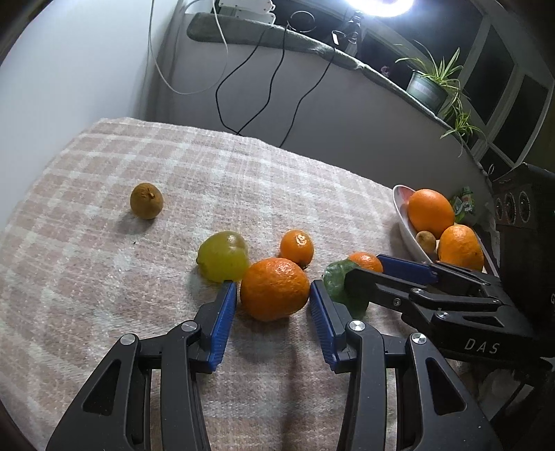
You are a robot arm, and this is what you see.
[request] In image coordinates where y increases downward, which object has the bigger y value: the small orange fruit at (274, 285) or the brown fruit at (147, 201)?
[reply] the small orange fruit
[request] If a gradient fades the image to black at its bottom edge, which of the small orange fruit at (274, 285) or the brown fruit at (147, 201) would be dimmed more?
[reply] the small orange fruit
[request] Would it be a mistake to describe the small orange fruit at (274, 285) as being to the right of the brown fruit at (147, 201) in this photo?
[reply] no
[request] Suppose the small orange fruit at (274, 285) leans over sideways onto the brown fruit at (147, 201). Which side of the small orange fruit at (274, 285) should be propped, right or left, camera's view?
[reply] left
